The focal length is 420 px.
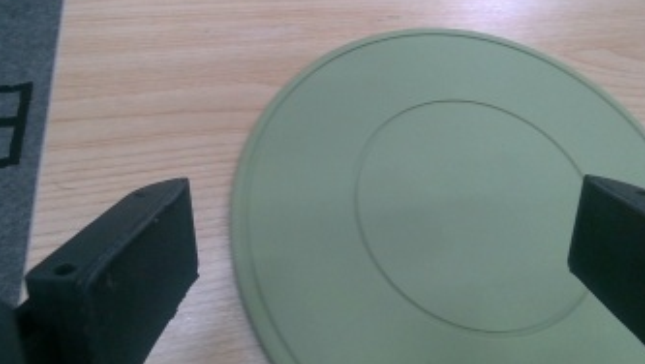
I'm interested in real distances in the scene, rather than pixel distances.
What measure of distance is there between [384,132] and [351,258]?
4.8 cm

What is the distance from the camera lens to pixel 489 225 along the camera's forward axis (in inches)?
5.29

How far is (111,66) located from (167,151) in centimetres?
4.6

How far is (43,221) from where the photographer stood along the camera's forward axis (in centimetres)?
13.5

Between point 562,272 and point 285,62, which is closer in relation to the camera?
point 562,272

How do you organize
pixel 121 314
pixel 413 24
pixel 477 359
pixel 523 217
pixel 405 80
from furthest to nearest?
1. pixel 413 24
2. pixel 405 80
3. pixel 523 217
4. pixel 477 359
5. pixel 121 314

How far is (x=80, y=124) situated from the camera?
0.151 metres

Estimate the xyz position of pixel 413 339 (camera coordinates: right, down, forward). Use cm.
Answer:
(2.6, 4.4, 11.8)

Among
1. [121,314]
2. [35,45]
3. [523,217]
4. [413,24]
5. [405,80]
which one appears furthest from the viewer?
[35,45]

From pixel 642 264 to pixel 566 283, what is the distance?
2.25 inches

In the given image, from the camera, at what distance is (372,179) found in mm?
140

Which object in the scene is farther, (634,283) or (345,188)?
(345,188)

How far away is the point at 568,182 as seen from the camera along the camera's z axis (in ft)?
0.469

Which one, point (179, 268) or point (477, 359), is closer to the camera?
point (179, 268)

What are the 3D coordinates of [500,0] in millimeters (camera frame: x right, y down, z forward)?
(84, -85, 191)

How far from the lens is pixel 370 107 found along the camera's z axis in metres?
0.153

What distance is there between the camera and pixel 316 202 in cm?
13.5

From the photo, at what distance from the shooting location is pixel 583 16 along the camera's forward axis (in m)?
0.190

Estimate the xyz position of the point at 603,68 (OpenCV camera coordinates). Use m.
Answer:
(0.122, -0.049, 0.176)

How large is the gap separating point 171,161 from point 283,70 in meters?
0.056

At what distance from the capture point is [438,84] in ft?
0.524

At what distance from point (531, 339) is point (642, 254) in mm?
55

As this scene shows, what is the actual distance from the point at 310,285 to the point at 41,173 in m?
0.097
